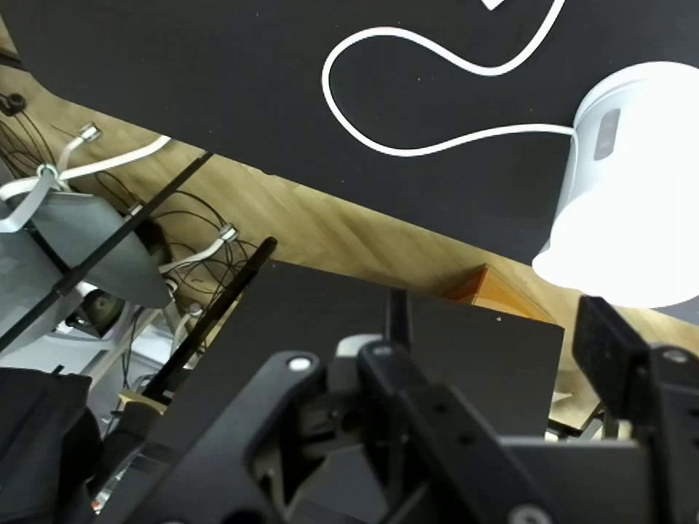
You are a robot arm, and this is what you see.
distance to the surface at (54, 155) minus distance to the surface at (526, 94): 199 cm
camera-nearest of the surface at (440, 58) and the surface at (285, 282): The surface at (440, 58)
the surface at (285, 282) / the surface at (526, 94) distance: 69 cm
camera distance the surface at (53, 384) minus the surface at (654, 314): -64 cm
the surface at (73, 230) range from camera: 186 cm
